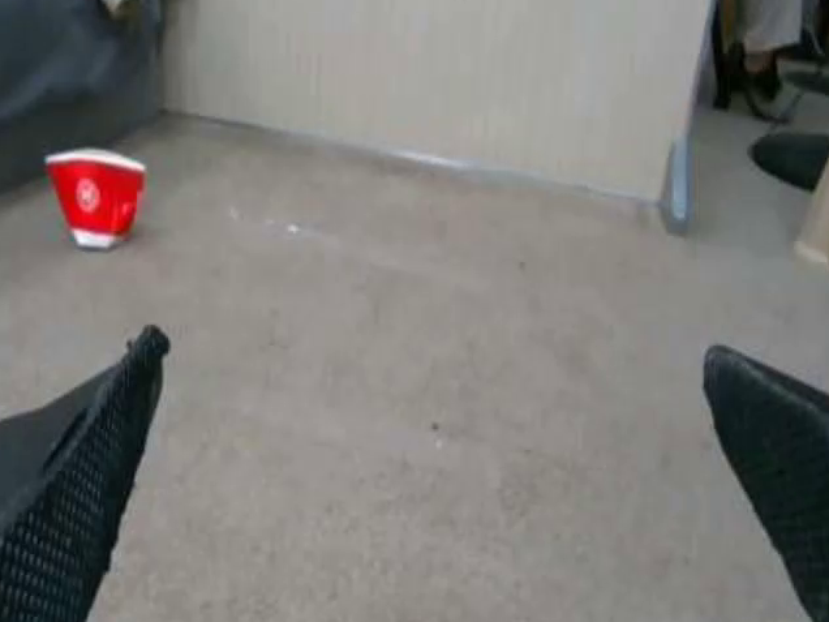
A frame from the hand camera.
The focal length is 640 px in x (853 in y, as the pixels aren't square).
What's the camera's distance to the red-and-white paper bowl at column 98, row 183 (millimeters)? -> 964
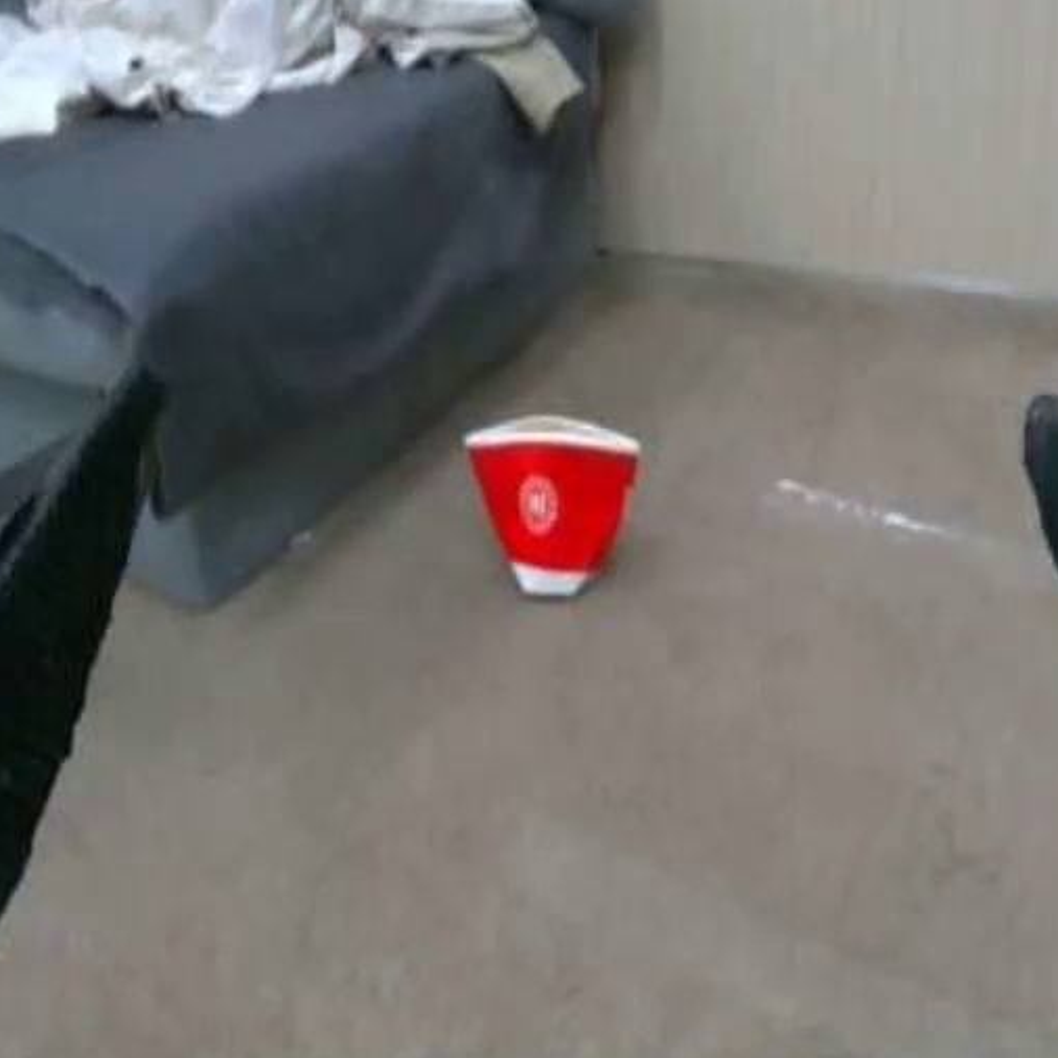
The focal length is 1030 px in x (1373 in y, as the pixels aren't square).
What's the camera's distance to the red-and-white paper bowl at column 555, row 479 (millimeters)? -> 854
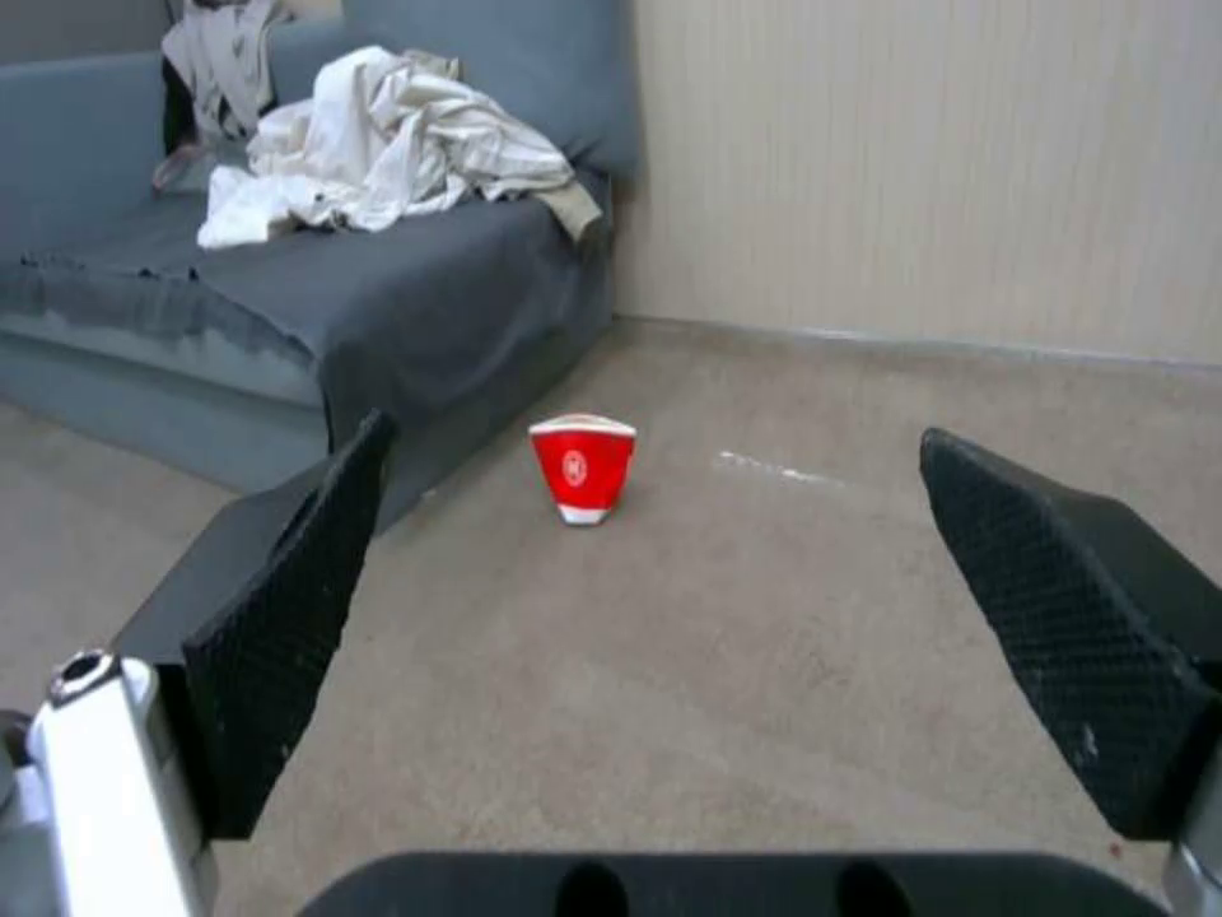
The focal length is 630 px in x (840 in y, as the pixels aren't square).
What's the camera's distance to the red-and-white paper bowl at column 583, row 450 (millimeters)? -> 848
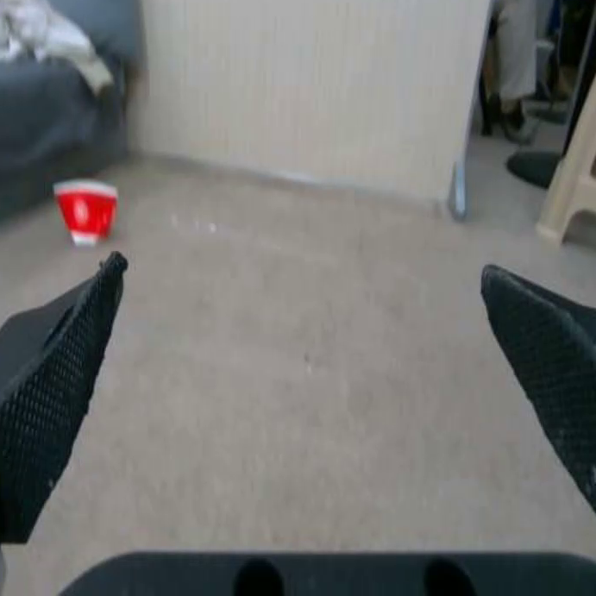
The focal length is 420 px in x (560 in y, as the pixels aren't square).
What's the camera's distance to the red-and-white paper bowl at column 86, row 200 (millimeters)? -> 997
